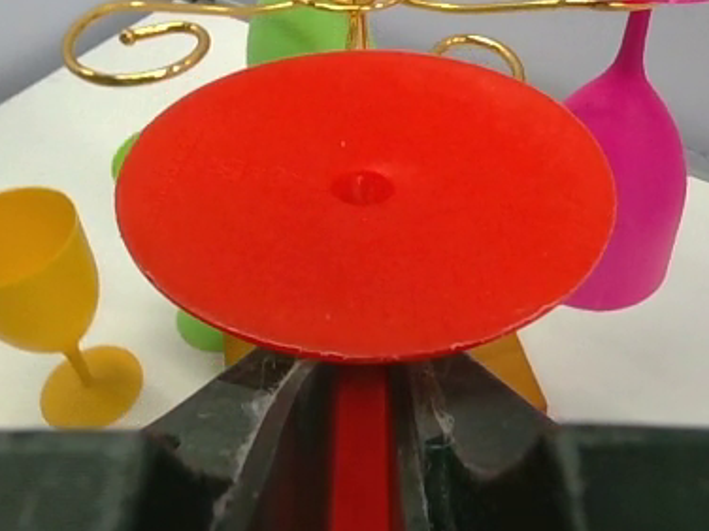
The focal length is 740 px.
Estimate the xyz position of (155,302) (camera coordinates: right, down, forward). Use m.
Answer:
(-0.162, 0.029, 0.613)

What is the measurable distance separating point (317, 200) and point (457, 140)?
2.6 cm

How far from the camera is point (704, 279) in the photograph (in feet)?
1.920

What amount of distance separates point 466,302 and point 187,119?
0.057 meters

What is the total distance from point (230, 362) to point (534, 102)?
1.519ft

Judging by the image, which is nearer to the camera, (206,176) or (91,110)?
(206,176)

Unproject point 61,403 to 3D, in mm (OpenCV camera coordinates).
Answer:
(-214, 100, 553)

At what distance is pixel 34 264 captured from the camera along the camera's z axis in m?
0.481

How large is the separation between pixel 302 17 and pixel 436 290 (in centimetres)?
32.2

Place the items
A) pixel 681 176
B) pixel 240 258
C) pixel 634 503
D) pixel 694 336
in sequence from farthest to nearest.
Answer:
pixel 694 336, pixel 681 176, pixel 240 258, pixel 634 503

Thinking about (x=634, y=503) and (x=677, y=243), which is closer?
(x=634, y=503)

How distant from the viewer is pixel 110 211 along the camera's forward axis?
0.690 metres

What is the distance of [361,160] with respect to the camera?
4.46 inches

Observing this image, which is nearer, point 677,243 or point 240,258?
point 240,258

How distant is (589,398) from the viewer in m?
0.524

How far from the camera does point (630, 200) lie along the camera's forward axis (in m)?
0.316

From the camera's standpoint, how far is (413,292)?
9.4 cm

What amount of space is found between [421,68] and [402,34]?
732mm

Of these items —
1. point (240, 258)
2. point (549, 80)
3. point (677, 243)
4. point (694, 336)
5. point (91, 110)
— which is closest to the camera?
point (240, 258)

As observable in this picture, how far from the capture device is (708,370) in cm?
53.2

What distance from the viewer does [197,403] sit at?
0.087m

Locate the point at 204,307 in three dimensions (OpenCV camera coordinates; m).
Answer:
(-0.018, 0.005, 0.093)
